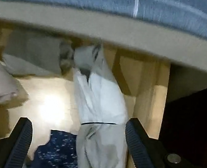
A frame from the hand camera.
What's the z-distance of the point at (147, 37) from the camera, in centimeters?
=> Estimated at 11.5 centimeters.
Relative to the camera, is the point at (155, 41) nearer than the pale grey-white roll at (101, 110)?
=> yes
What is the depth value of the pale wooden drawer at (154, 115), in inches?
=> About 6.8 inches from the camera.
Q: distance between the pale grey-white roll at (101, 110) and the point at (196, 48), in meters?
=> Around 0.109 meters, point to point.
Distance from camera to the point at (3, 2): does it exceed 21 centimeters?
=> no
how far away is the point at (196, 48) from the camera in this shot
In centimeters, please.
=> Approximately 11.9 centimeters.
